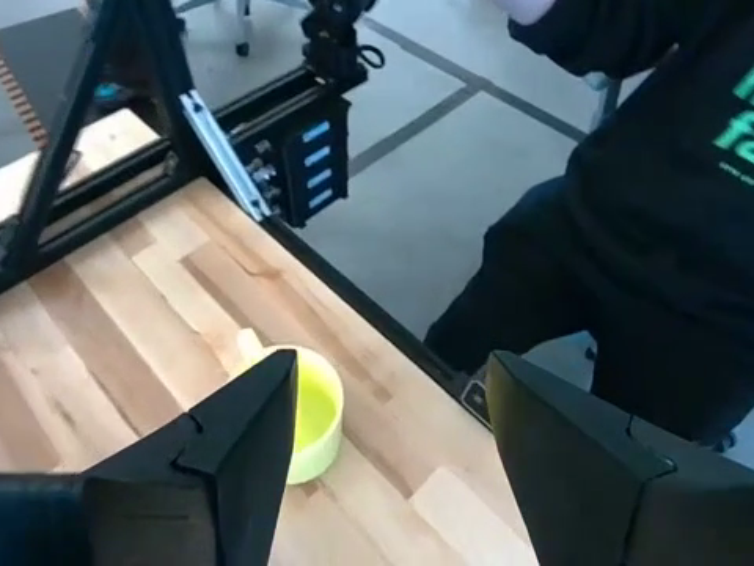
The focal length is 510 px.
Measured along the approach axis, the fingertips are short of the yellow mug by 24.2 centimetres.
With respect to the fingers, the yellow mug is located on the left.
